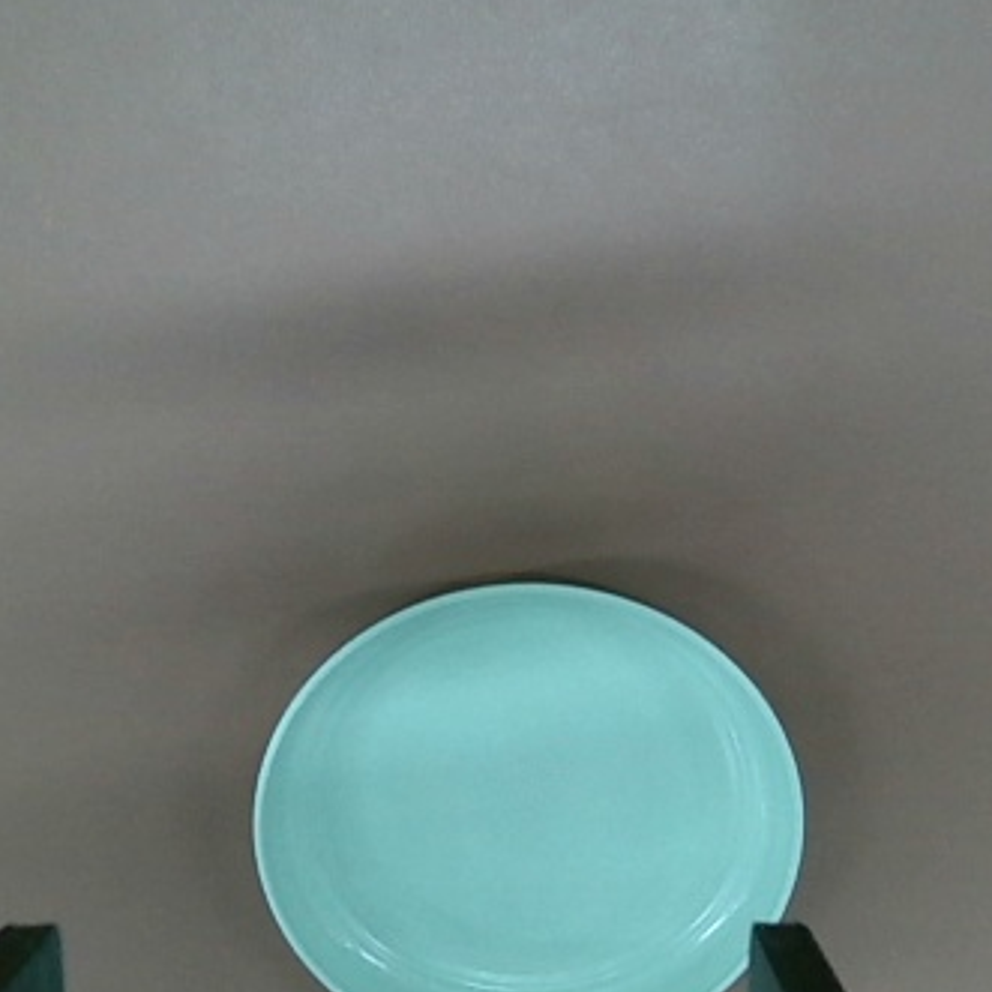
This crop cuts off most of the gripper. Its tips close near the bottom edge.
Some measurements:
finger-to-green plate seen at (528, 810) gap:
11 in
